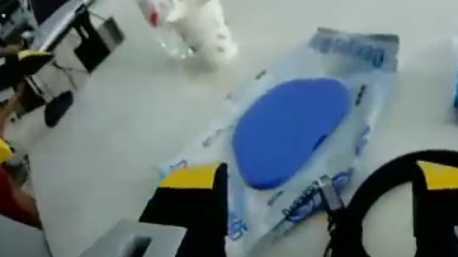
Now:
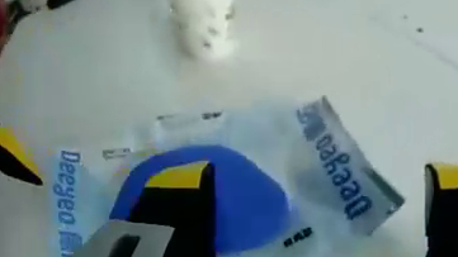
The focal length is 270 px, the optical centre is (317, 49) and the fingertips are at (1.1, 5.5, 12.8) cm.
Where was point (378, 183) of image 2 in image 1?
[378, 38]
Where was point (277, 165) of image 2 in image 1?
[320, 72]
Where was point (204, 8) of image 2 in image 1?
[209, 21]
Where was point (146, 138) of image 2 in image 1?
[227, 114]
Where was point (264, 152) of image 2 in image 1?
[307, 71]
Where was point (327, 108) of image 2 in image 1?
[324, 31]
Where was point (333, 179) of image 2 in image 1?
[355, 54]
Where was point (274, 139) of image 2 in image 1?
[307, 63]
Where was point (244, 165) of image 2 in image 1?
[302, 82]
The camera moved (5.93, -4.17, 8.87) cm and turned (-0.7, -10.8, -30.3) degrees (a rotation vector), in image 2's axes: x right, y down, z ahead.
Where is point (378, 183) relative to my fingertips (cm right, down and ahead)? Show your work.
In image 1: (378, 38)
Lens distortion: too large to triangulate
Estimated depth: about 12.3 cm
Right of the camera: about 3.1 cm
Down from the camera: about 6.9 cm
Offset = (right, down, depth) - fingertips = (3.1, 6.9, 12.3) - (1.1, 5.5, 12.8) = (2.0, 1.4, -0.5) cm
Between the fingers? maybe
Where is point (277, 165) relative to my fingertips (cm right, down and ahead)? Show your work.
In image 1: (320, 72)
Lens distortion: too large to triangulate
Estimated depth: about 15.0 cm
Right of the camera: about -2.4 cm
Down from the camera: about 7.0 cm
Offset = (right, down, depth) - fingertips = (-2.4, 7.0, 15.0) - (1.1, 5.5, 12.8) = (-3.5, 1.5, 2.2) cm
Between the fingers? no
